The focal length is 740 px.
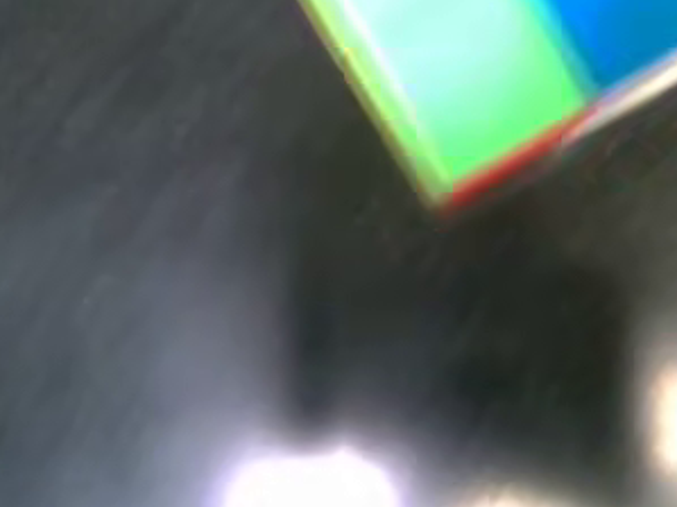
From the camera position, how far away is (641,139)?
0.487 feet

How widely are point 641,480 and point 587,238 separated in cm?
5.3

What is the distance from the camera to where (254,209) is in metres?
0.17

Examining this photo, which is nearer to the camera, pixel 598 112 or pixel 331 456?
pixel 598 112

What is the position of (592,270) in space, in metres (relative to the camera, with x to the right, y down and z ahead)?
(0.053, 0.004, 0.151)

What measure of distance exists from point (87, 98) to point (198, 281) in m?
0.05

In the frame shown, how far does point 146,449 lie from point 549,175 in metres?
0.11

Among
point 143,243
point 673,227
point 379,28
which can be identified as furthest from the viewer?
point 143,243

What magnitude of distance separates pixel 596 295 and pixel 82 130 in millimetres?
118

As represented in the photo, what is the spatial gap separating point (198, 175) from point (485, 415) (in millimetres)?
82

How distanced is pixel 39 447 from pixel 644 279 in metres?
0.14

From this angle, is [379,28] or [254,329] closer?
[379,28]

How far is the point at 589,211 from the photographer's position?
0.15 metres

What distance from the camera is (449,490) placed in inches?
6.19

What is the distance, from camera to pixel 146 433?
0.17 m

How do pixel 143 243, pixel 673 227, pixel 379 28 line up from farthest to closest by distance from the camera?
pixel 143 243 > pixel 673 227 > pixel 379 28

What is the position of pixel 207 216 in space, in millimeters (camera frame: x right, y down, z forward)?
(-28, -8, 168)

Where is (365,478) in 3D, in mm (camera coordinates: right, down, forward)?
(6, 50, 161)

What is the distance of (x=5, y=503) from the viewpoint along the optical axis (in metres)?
0.18

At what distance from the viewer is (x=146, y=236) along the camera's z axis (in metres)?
0.17

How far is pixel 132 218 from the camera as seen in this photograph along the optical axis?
0.17m

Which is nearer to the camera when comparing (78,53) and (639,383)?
(639,383)

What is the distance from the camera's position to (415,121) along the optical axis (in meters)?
0.11
